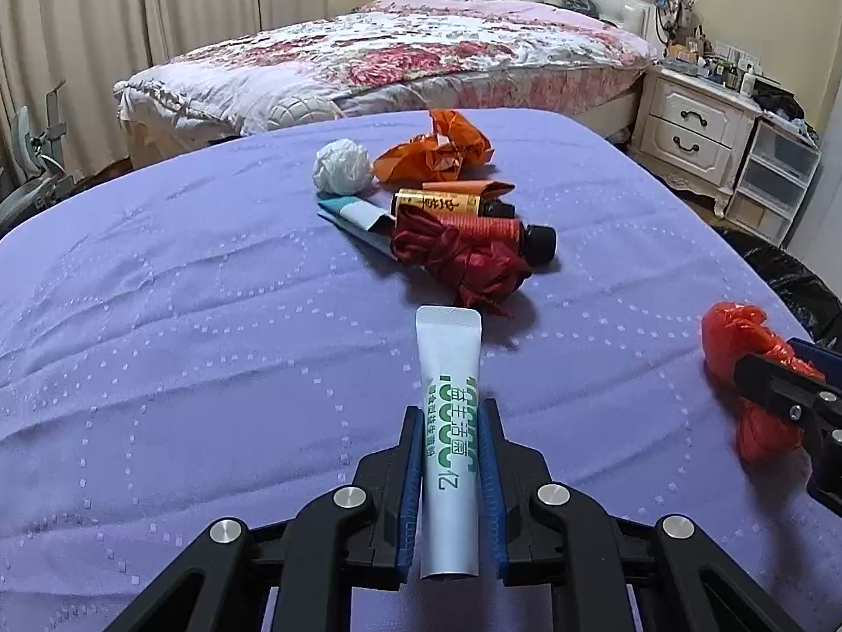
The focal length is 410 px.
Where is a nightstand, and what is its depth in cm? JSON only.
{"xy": [693, 126], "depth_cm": 136.0}
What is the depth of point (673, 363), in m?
0.171
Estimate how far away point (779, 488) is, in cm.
12.2
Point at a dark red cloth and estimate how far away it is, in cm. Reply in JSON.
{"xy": [482, 274], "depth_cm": 18.0}
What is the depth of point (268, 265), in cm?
21.5
